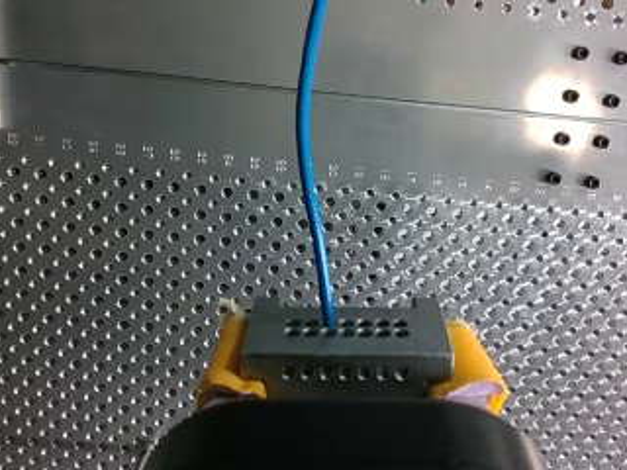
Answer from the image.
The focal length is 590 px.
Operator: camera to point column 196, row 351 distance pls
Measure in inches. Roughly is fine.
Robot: 20 inches
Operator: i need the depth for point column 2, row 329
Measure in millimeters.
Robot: 497 millimeters
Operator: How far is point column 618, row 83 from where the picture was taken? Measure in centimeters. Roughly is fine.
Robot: 42 centimeters
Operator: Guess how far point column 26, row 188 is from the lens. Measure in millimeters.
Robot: 462 millimeters
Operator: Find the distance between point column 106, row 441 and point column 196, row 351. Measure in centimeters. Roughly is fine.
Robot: 12 centimeters
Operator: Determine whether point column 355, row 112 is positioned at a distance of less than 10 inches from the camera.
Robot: no
